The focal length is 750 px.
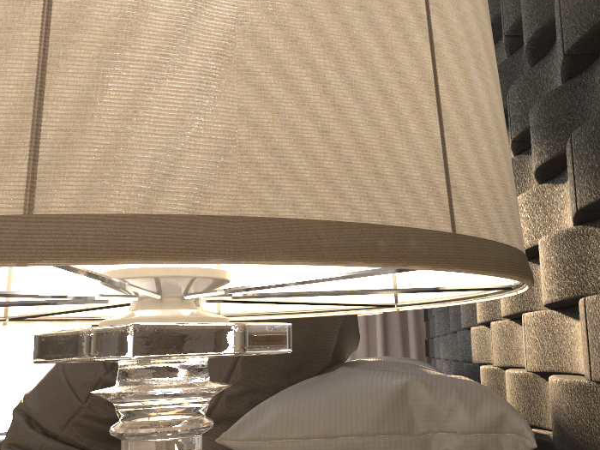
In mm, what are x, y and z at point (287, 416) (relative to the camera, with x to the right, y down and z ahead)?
(-17, 289, 1172)

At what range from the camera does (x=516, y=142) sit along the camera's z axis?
1.29 metres

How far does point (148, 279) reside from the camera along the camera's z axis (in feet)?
1.54

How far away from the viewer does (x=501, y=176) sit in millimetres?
397

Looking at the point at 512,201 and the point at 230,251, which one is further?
the point at 512,201

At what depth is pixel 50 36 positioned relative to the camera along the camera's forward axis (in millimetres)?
296

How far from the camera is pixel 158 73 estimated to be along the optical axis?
0.97 ft

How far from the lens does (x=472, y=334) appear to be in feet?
6.55

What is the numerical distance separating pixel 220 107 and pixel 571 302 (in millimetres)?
800

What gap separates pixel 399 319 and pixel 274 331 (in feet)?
13.2

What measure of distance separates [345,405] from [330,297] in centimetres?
52

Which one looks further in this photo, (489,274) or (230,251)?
(489,274)

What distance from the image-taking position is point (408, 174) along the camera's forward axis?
1.07ft

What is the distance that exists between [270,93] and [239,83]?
0.5 inches

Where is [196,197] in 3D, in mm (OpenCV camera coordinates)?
(-37, -10, 286)

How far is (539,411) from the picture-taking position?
1.28 meters

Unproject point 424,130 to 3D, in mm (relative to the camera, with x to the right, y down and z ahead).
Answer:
(57, -43, 341)

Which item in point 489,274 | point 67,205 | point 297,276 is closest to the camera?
point 67,205

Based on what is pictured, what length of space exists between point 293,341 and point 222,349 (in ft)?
3.40

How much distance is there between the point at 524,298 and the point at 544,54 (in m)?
0.45

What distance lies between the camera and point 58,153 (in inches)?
11.2

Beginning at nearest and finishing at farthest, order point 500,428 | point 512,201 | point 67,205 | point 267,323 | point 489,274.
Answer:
point 67,205 < point 489,274 < point 512,201 < point 267,323 < point 500,428

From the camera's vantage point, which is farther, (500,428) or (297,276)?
(500,428)
